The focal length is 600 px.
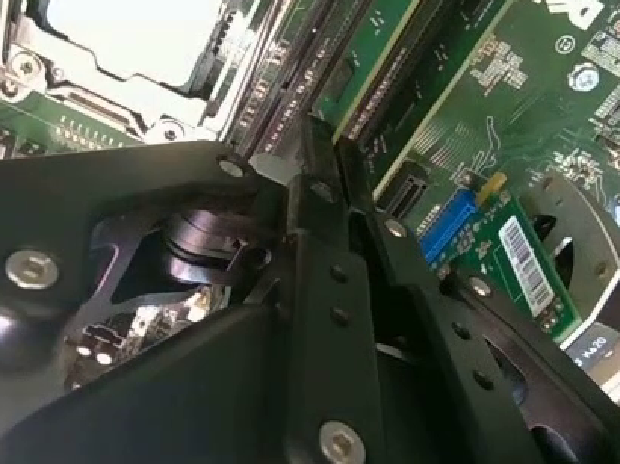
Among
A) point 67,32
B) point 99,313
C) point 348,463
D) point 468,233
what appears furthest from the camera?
point 468,233

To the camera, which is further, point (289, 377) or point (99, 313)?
point (99, 313)

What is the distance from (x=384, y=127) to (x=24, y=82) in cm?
10.8

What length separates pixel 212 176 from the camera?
11.1 centimetres

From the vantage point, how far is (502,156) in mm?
185

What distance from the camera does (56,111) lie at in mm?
181

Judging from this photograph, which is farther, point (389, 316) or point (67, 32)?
point (67, 32)

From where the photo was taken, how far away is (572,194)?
0.493 ft

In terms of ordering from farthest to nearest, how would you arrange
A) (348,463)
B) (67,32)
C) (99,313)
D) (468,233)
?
1. (468,233)
2. (67,32)
3. (99,313)
4. (348,463)

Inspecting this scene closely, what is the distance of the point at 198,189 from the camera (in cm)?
10.6

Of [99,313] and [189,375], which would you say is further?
[99,313]

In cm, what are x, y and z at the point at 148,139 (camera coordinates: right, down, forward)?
(-5.0, -2.8, 18.1)

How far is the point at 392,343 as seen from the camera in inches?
4.12

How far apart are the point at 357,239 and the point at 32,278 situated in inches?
2.86

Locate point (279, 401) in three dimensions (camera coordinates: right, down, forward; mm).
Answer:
(-4, 20, 72)

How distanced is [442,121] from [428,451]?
119 mm

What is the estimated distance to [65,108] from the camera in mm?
181

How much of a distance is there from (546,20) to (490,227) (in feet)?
0.193

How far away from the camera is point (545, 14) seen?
16.1cm

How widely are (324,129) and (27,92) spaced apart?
0.094 m

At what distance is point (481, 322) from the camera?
0.390 ft

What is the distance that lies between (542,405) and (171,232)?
0.239ft

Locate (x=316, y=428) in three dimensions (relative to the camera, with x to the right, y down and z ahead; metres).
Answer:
(0.001, 0.021, 0.068)
